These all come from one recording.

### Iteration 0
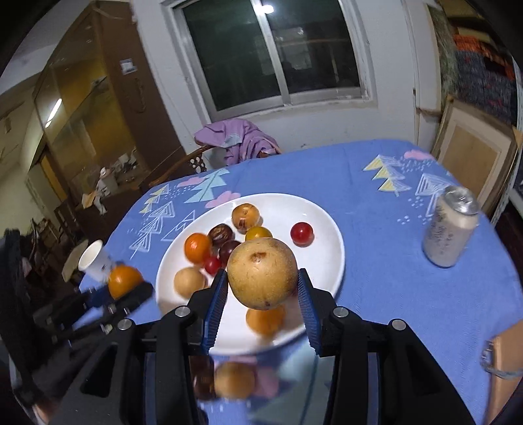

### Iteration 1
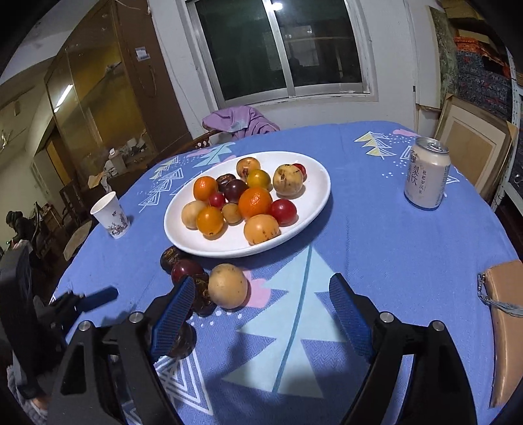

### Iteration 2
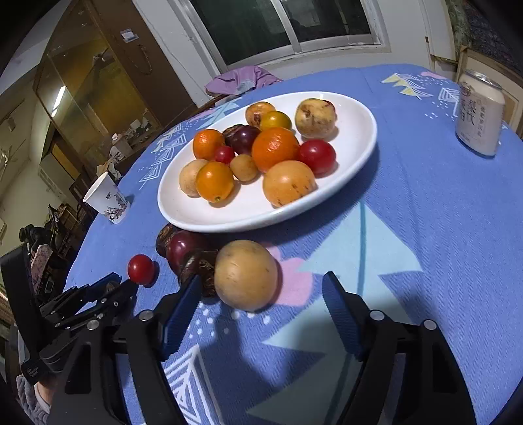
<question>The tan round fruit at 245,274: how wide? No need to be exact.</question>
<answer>approximately 0.04 m</answer>
